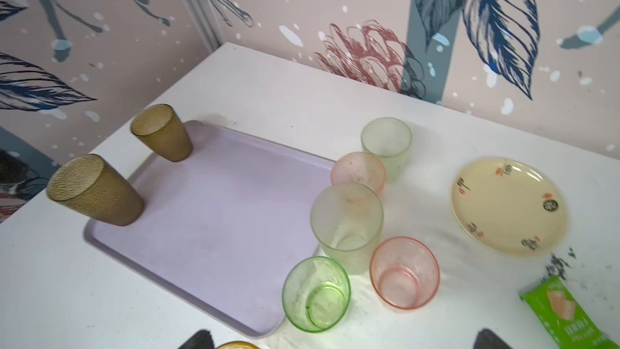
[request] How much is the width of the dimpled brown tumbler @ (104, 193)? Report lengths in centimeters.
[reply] I'd estimate 7.4 cm.
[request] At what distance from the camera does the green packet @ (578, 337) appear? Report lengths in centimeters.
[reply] About 28.5 cm.
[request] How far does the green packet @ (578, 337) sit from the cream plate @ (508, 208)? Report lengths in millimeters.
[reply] It comes to 161 mm.
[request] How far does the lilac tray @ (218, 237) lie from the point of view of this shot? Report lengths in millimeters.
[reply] The depth is 409 mm.
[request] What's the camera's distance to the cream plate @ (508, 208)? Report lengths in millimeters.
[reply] Its depth is about 386 mm.
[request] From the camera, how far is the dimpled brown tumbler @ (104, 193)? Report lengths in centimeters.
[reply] I'd estimate 37.4 cm.
